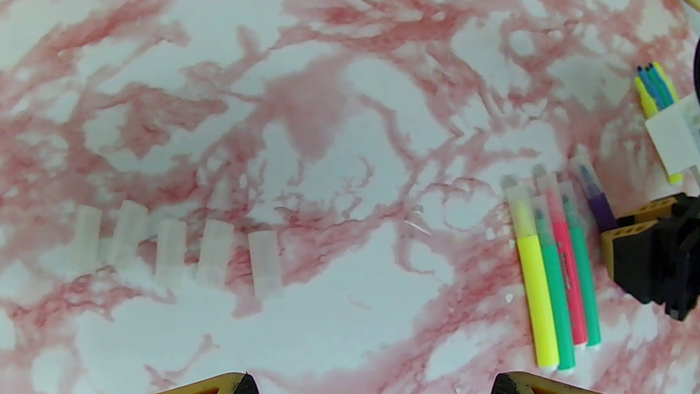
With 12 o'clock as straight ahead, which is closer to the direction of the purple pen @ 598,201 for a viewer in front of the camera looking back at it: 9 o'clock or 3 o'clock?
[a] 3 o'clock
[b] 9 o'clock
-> b
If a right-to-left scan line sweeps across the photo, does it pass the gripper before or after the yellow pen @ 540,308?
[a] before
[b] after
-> b
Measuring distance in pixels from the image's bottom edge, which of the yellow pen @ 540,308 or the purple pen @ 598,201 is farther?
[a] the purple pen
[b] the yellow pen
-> a
